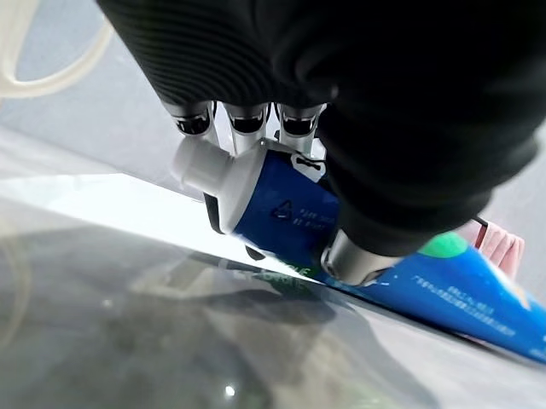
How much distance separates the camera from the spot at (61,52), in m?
around 0.401m

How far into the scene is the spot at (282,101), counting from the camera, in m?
around 0.085m

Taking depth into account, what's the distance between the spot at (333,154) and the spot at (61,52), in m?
around 0.533m

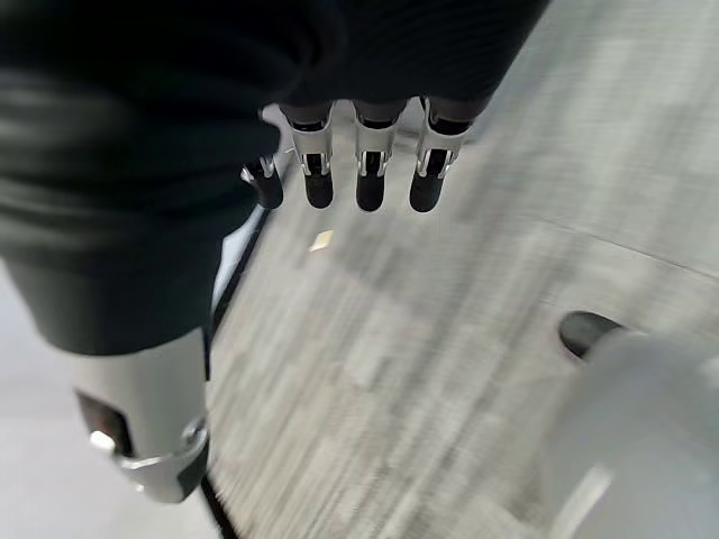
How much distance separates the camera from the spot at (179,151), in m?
around 0.050m

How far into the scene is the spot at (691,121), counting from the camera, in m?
around 0.513m

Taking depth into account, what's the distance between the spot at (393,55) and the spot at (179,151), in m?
around 0.046m

